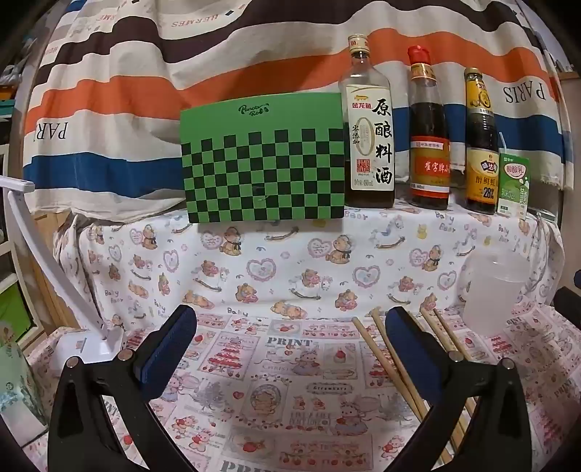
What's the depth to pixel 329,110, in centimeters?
Roughly 18.9 cm.
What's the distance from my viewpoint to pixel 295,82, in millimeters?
Its depth is about 296 mm.
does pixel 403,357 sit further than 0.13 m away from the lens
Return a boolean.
False
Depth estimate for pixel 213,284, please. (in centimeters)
It's roughly 28.8 cm from the lens.
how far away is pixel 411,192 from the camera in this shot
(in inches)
I'd estimate 11.4 in.
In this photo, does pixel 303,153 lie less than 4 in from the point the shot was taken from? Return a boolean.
False
